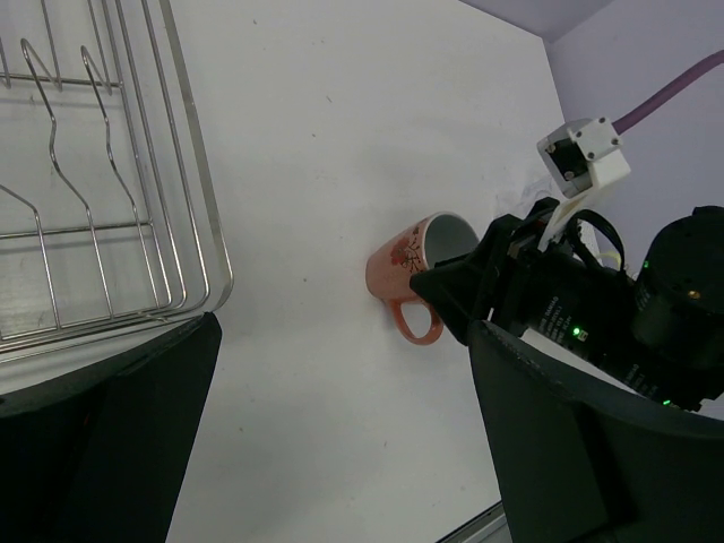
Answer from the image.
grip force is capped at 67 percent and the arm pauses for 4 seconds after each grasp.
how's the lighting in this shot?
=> it's a bit dim and greyish, but things are still easy to make out.
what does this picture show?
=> a black robot gripper is at a pinkish-orange mug lying on its side on a white table, with a metal wire rack off to the left.
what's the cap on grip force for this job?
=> grip force is capped at 67 percent.
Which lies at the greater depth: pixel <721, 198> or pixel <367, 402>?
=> Between pixel <721, 198> and pixel <367, 402>, the object deeper in the scene is pixel <721, 198>.
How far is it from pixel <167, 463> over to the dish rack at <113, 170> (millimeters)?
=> Straight-line distance, pixel <167, 463> to the dish rack at <113, 170>: 297 millimeters.
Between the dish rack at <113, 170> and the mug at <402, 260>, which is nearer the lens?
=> For the mug at <402, 260> versus the dish rack at <113, 170>, closer to the camera is the dish rack.
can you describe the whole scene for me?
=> a white tabletop with small dark specks fills most of the view, with a shiny wire rack at the upper left and a pinkish-orange mug on its side right of centre. a black robot arm with small green lights reaches in from the right to the mug, and two big dark gripper fingers stick in from the bottom corners. the background at the upper right is a pale purplish grey.
